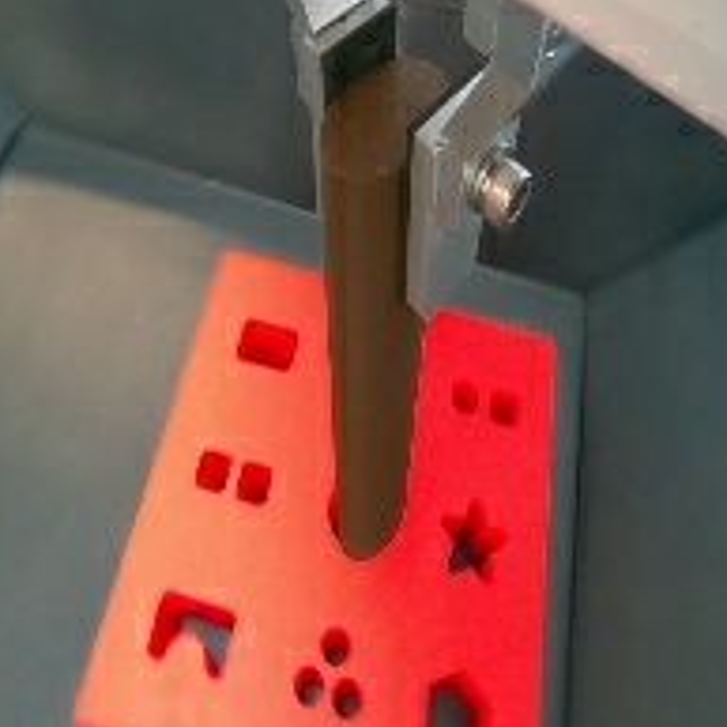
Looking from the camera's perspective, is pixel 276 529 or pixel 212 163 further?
pixel 212 163

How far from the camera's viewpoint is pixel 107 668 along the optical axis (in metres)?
0.301

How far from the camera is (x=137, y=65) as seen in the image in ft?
1.459

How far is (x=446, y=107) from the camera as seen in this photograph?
0.380 feet

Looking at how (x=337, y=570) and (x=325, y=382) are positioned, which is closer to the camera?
(x=337, y=570)

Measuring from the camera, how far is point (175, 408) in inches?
14.04

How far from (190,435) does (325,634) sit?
119mm

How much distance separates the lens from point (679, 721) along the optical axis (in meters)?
0.302

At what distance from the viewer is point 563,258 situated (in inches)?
17.82

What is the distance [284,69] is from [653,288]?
11.53 inches

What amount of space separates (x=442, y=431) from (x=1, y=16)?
0.408 metres

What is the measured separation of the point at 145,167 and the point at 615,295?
38.8cm

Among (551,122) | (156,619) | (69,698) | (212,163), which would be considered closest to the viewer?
(156,619)

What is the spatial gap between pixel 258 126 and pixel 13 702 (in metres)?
0.328

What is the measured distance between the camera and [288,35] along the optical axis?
40.8 cm

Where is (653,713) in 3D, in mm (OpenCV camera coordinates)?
(155, 140, 313)

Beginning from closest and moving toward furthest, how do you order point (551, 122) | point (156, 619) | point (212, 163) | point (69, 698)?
1. point (156, 619)
2. point (69, 698)
3. point (551, 122)
4. point (212, 163)

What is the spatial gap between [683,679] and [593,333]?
19.9cm

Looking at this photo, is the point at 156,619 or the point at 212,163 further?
the point at 212,163

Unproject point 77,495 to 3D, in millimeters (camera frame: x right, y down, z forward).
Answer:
(-187, 65, 385)

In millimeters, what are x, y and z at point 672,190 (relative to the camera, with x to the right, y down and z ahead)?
(213, -90, 401)

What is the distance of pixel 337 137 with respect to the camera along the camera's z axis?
4.71 inches

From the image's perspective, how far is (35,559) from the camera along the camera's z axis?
14.48 inches
